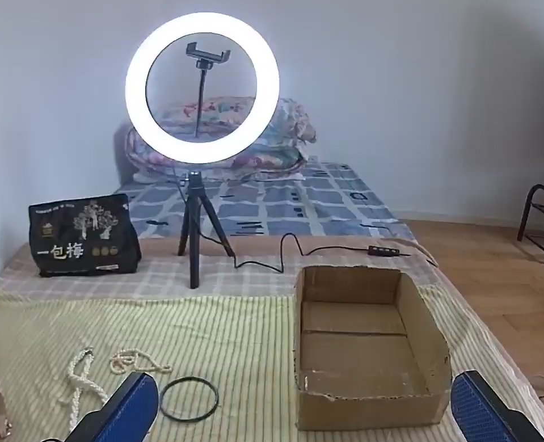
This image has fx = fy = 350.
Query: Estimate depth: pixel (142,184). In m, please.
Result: approximately 1.343 meters
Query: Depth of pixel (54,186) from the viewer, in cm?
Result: approximately 87.3 centimeters
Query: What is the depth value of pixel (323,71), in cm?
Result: approximately 168.6 centimeters
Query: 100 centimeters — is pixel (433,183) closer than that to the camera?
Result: no
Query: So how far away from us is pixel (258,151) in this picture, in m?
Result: approximately 1.345 meters
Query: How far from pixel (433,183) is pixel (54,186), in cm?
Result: approximately 184.7 centimeters
